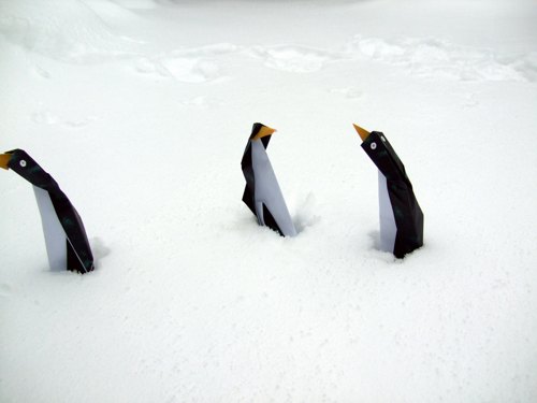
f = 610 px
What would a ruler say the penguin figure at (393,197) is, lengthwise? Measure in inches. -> 5.3 inches
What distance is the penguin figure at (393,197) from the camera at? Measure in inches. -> 25.5 inches
